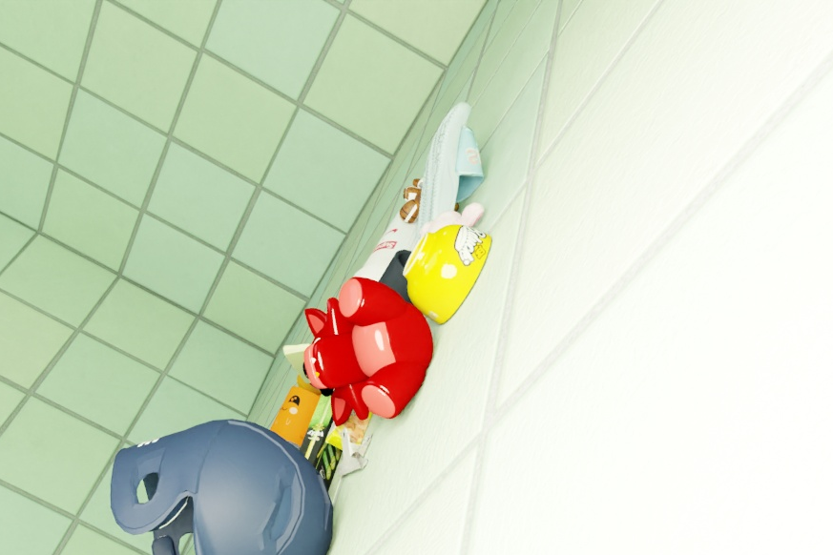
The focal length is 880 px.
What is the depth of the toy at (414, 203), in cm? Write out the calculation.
Opposite edges: (412, 180), (457, 209)
Actual size: about 8.1 cm
Size in pixels = sqrt((457 - 412)^2 + (209 - 180)^2) = 54 px
Depth = focal length * actual size / size in pixels = 880 * 8.1 / 54 = 132.0 cm
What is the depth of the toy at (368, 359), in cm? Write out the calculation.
Opposite edges: (364, 278), (364, 419)
Actual size: about 16.2 cm
Size in pixels = 419 - 278 = 141 px
Depth = focal length * actual size / size in pixels = 880 * 16.2 / 141 = 101.1 cm
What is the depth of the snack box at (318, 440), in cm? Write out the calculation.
Opposite edges: (320, 395), (330, 485)
Actual size: about 12.2 cm
Size in pixels = sqrt((330 - 320)^2 + (485 - 395)^2) = 91 px
Depth = focal length * actual size / size in pixels = 880 * 12.2 / 91 = 118.0 cm
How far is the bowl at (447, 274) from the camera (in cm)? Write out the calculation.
Opposite edges: (473, 227), (428, 318)
Actual size: about 11.8 cm
Size in pixels = sqrt((473 - 428)^2 + (318 - 227)^2) = 102 px
Depth = focal length * actual size / size in pixels = 880 * 11.8 / 102 = 101.8 cm
